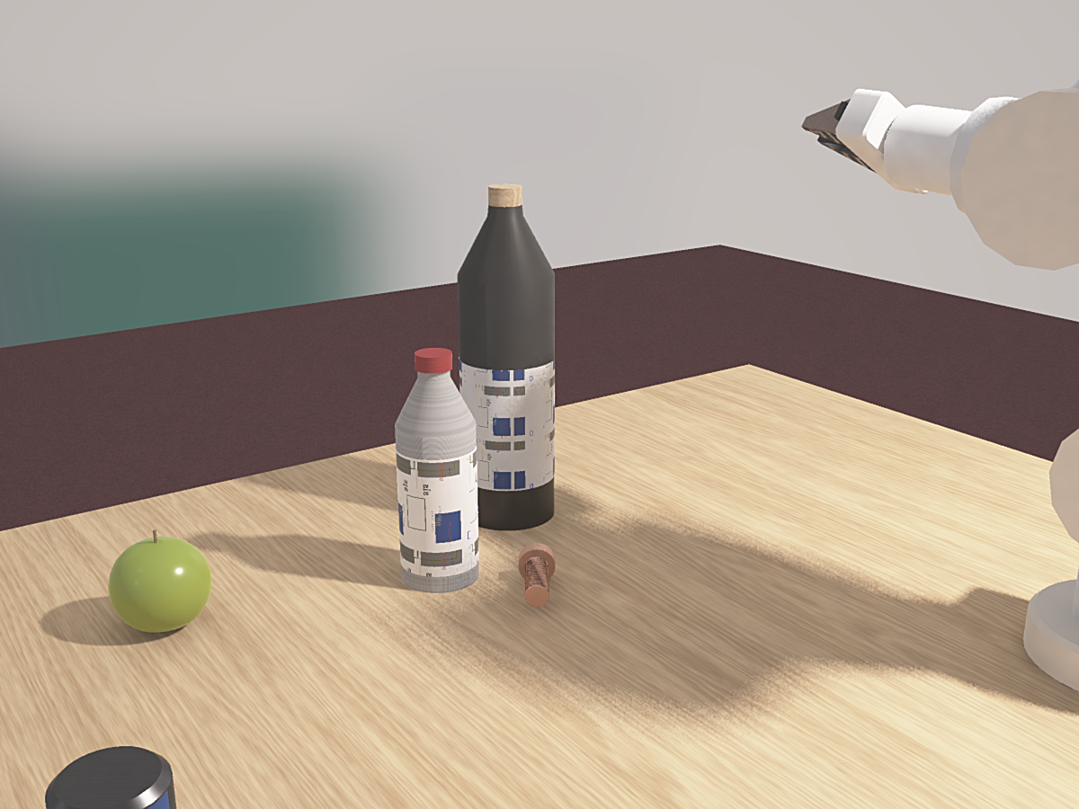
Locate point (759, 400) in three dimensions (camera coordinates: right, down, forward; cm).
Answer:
(27.3, -0.5, 145.1)

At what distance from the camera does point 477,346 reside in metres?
1.03

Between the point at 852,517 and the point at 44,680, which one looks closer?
the point at 44,680

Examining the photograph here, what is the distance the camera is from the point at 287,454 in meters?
3.63

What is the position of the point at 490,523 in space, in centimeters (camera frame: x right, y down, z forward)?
(-4.5, 11.1, 108.2)

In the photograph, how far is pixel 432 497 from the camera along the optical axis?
937mm

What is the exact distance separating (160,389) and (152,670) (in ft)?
11.83

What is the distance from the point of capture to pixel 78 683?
2.736ft

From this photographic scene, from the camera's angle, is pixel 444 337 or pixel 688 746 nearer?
pixel 688 746

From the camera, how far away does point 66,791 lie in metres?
0.50

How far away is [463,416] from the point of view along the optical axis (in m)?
0.94

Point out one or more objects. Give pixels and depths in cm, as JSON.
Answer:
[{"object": "bolt", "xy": [536, 573], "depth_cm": 94.4}]

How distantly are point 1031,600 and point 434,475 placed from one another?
46.7 cm

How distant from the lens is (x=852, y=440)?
1.31 metres

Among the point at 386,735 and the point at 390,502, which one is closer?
the point at 386,735

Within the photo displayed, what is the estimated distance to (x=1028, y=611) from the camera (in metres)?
0.87

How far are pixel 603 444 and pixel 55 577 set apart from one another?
58.3cm

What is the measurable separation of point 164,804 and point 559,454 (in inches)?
31.23
